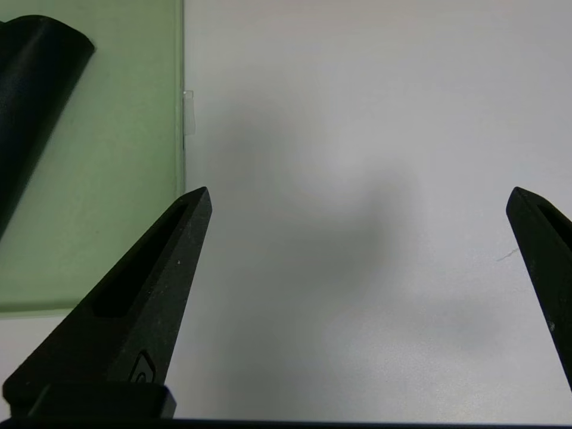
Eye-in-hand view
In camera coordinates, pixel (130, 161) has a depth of 26.5 centimetres.
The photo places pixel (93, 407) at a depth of 5.6 centimetres.
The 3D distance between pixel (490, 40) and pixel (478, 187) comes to 9.9 centimetres.
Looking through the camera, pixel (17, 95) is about 24.4 centimetres away.
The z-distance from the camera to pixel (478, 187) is 22.7 centimetres.
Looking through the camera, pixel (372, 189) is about 23.8 centimetres away.
